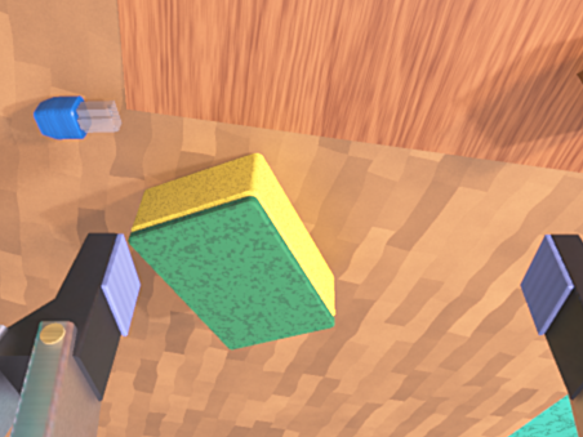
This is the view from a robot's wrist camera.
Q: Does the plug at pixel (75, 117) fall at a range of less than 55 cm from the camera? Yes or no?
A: Yes.
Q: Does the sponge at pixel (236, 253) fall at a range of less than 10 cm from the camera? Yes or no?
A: No.
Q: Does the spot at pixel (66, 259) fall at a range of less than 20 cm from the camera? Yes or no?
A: No.
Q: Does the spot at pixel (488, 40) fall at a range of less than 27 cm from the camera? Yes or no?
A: Yes.
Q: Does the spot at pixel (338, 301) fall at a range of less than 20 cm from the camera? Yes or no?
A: No.
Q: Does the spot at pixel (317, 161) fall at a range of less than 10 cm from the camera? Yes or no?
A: No.
